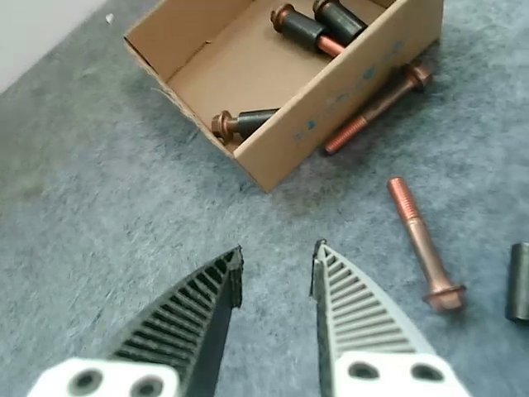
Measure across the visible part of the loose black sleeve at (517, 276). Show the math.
Actual size ~ 3.4 cm
Edges: (517, 243), (517, 322)
Size in pixels = 322 - 243 = 79 px
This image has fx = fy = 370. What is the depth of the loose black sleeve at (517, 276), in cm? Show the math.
Depth = focal length * actual size / size in pixels = 370 * 3.4 / 79 = 15.9 cm
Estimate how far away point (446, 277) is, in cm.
17.7
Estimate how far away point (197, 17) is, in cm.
29.2
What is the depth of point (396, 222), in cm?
20.4
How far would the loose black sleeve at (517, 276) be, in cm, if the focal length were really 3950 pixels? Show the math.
Depth = focal length * actual size / size in pixels = 3950 * 3.4 / 79 = 170.0 cm
